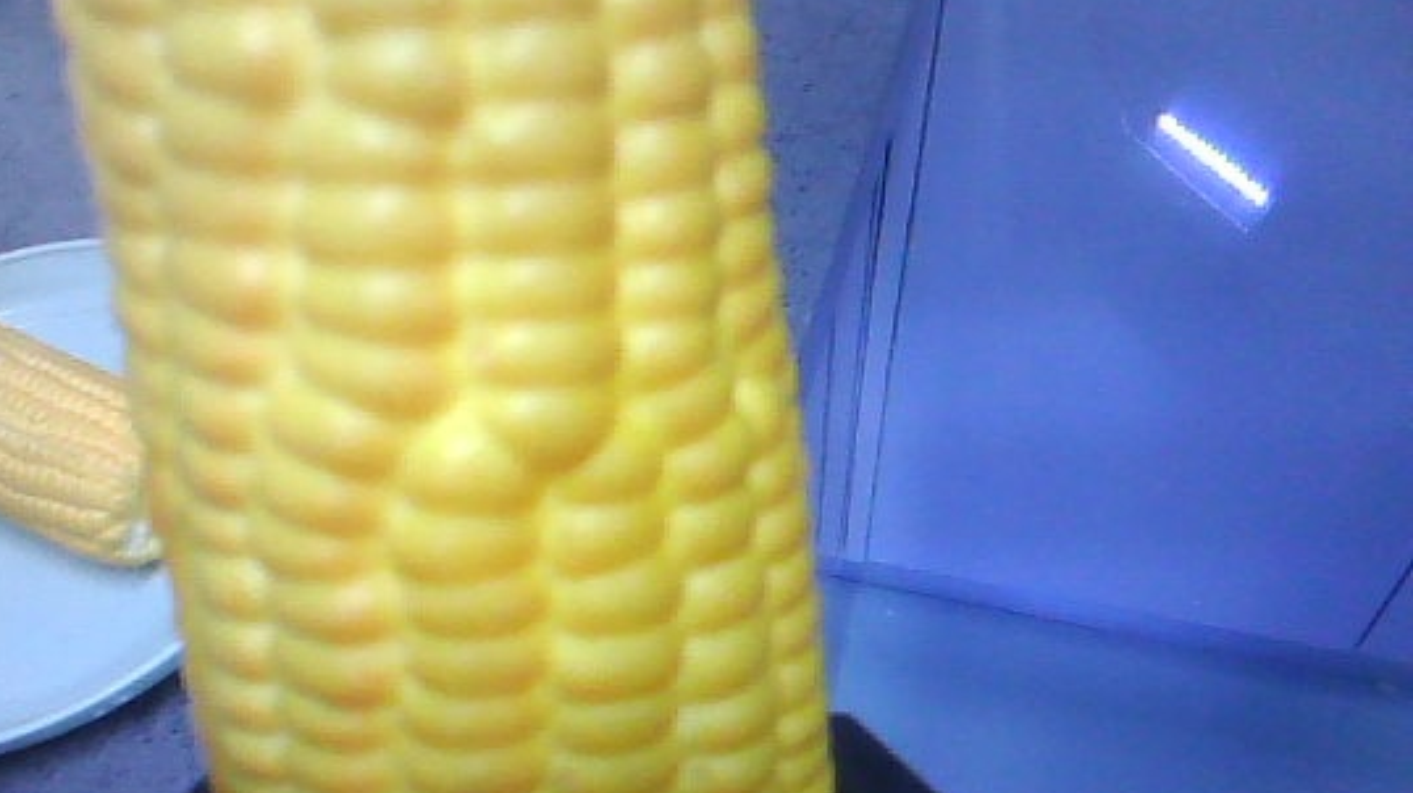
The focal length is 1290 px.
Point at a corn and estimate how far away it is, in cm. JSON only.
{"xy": [434, 177], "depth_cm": 7.0}
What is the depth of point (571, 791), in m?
0.079
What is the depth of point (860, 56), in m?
0.551
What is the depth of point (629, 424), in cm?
7.5
